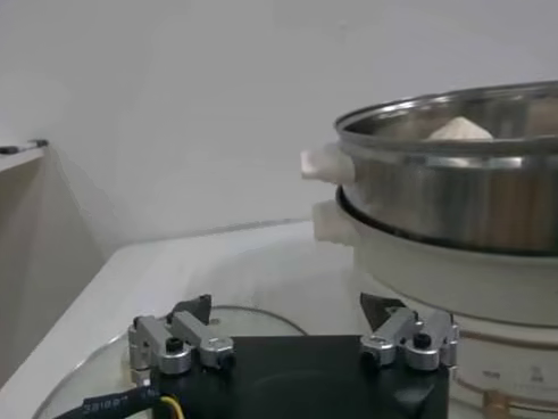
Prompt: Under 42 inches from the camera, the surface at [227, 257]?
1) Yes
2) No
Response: 1

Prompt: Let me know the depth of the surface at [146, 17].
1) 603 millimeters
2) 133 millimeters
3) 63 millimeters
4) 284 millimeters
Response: 1

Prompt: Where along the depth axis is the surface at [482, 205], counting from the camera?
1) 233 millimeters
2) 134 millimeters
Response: 1

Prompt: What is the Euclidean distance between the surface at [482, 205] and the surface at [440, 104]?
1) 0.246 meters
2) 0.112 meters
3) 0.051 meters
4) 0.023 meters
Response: 1

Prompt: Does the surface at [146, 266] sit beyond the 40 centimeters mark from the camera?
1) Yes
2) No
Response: 1

